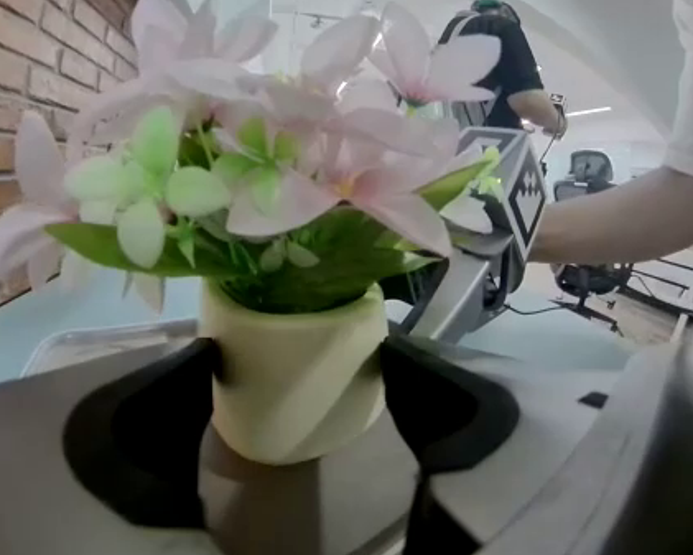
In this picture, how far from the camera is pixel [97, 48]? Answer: approx. 18.8 centimetres
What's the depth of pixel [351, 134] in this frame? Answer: approx. 5.9 centimetres
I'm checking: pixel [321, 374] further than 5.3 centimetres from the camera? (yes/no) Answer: yes
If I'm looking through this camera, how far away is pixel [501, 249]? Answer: approx. 15.5 centimetres
